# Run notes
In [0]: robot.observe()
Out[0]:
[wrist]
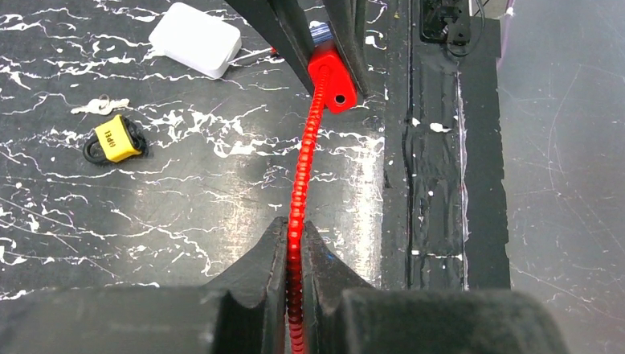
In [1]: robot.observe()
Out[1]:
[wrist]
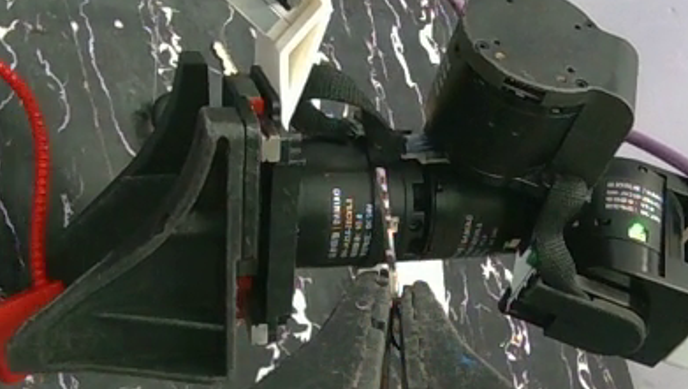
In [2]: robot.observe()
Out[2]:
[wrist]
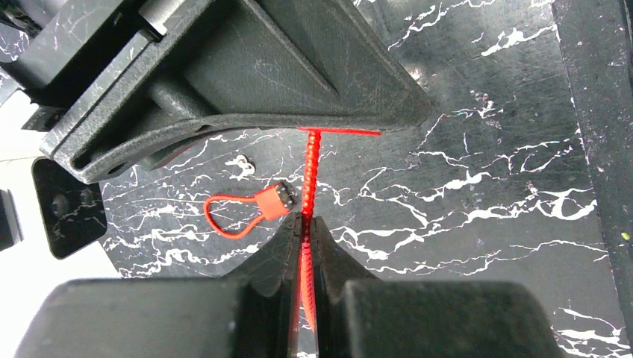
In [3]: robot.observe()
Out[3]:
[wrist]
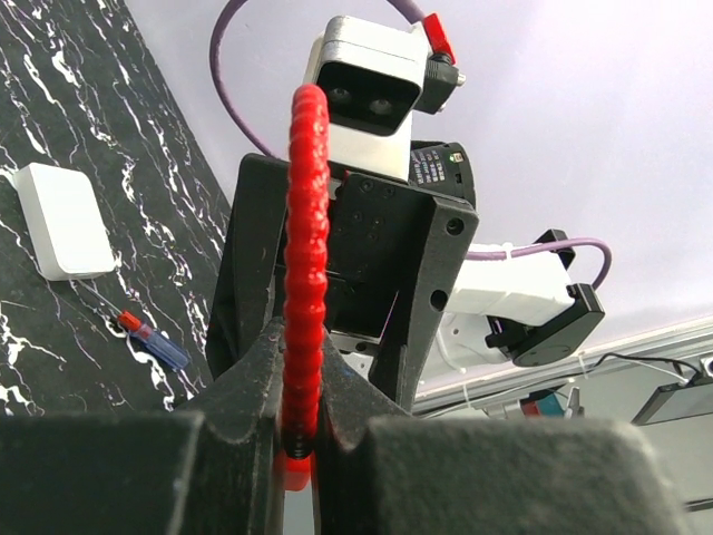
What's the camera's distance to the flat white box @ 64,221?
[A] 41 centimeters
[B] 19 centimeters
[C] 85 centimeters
A
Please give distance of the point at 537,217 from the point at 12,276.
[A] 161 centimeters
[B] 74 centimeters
B
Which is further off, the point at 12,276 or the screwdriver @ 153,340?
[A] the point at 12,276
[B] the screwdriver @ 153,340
B
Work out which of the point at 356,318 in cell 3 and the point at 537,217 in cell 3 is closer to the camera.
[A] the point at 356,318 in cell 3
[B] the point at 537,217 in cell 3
A
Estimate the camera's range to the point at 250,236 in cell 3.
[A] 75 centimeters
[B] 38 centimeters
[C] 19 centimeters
C
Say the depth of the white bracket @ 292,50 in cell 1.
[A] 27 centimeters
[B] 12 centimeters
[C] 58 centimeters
A
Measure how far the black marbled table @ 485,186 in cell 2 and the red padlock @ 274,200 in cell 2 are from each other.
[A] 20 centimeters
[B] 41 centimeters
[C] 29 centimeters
A
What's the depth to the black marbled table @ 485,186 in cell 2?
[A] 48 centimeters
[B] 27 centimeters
B
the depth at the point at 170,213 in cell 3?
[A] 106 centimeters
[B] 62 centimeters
B
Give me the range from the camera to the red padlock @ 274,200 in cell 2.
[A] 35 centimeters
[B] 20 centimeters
A
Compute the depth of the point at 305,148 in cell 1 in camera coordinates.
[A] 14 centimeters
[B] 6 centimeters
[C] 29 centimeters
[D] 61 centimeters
C
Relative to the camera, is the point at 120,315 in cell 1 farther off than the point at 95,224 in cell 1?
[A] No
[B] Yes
A
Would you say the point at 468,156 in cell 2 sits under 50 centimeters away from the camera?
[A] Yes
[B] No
A
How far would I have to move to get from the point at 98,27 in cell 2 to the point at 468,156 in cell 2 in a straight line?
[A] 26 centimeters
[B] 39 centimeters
A
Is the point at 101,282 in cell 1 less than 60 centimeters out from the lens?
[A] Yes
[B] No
A
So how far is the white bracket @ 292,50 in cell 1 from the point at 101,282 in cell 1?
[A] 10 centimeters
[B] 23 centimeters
A
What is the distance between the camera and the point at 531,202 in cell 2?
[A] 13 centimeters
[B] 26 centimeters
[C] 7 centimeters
B
